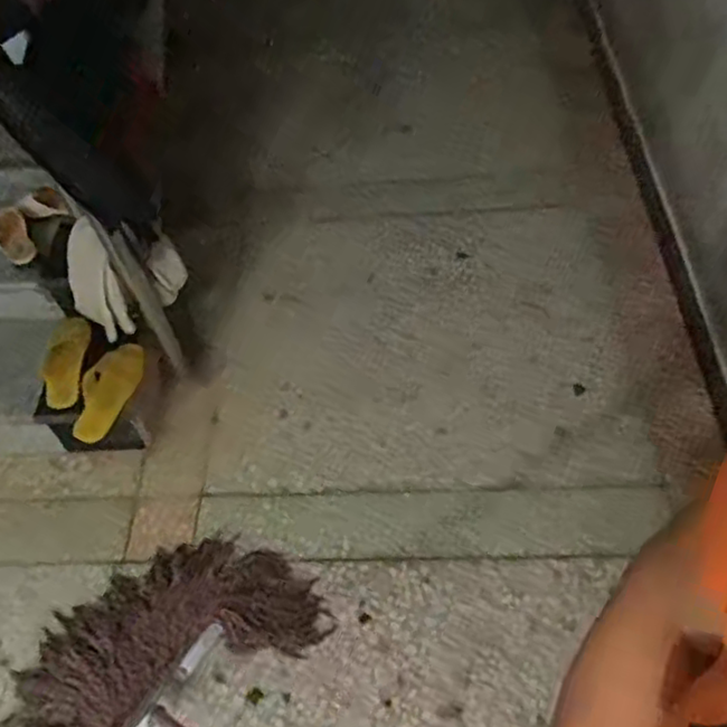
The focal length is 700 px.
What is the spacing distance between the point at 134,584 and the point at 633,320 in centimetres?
120.6

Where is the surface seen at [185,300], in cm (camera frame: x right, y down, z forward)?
(-39.7, -14.1, 156.7)

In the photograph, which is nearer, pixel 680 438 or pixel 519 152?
pixel 519 152

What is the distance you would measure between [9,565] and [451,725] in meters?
0.975

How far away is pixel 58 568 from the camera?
1504mm

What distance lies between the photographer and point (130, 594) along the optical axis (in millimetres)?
1413

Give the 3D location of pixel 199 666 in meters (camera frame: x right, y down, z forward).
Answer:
(-0.311, 0.575, 1.338)

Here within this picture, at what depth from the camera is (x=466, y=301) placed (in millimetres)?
1738

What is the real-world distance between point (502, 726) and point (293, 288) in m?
1.043

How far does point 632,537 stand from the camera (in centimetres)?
147.2

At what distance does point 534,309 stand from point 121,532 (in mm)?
1067

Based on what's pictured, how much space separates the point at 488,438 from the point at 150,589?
30.79 inches

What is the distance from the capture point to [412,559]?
4.713ft

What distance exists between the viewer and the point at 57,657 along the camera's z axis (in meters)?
1.349

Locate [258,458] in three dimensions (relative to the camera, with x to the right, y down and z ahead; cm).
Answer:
(-23.3, 21.0, 156.8)

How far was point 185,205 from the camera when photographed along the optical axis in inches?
56.94

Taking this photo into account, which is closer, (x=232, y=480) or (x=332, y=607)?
(x=332, y=607)

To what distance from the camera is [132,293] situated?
1508 mm

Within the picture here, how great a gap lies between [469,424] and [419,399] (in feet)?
0.409

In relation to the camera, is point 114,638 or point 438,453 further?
point 438,453

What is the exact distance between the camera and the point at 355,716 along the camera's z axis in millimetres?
1281
